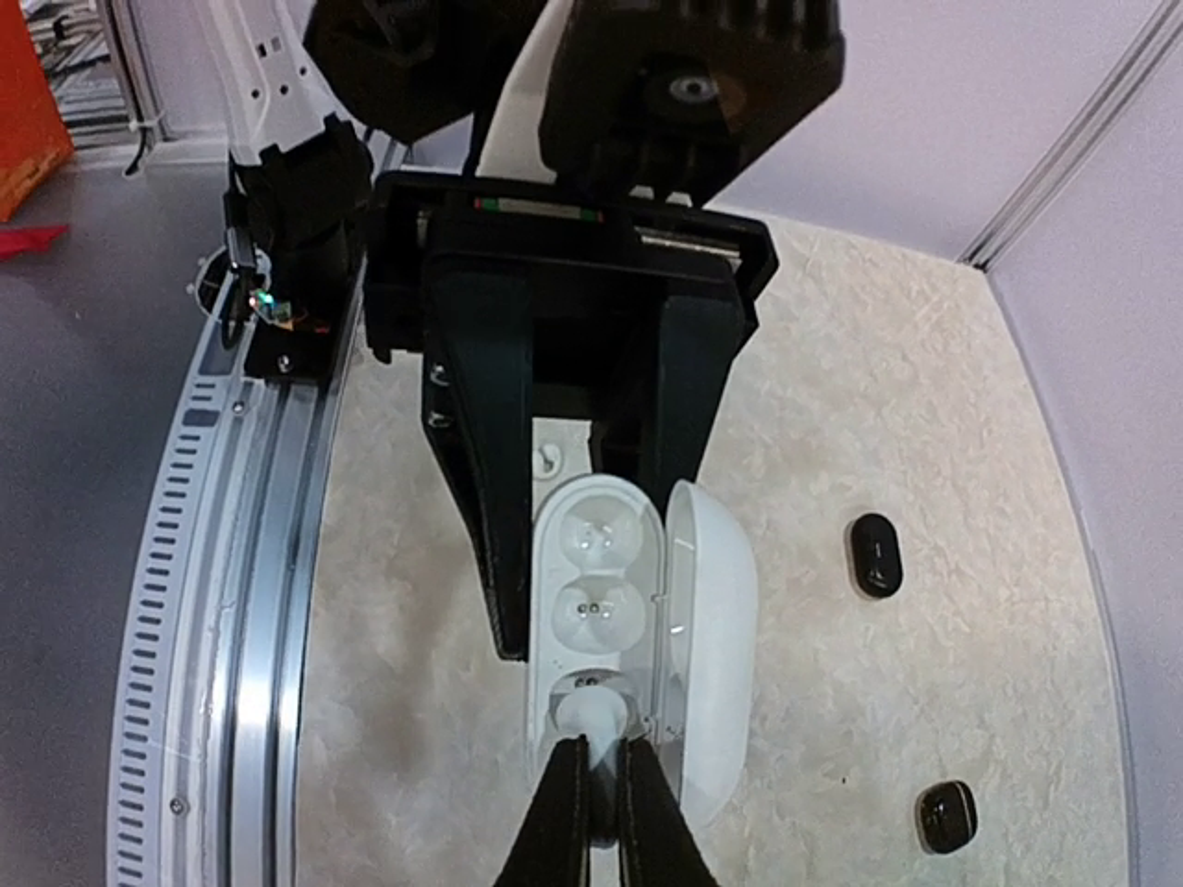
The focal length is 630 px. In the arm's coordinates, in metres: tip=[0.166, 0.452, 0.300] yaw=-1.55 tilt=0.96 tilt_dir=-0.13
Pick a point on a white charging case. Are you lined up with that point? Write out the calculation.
White charging case: at (642, 605)
Spot straight below the gripper: (602, 765)
Offset right in the picture ≈ 0.009 m
Offset up in the picture ≈ 0.029 m
Picture right, in the arm's axes = (cos(yaw), sin(yaw)) = (cos(-1.55), sin(-1.55)) = (0.021, -1.000)
Picture up, in the arm's axes = (-sin(yaw), cos(yaw)) = (1.000, 0.021)
Move = offset right * picture right + offset up * picture up = 0.009 * (0.021, -1.000) + 0.029 * (1.000, 0.021) = (0.029, -0.008) m
Goal = tip + move = (0.166, 0.452) + (0.029, -0.008) = (0.195, 0.444) m
Length of the move = sqrt(0.029^2 + (-0.008)^2) = 0.030 m
Lined up (within 0.02 m)? 0.030 >= 0.02, so no
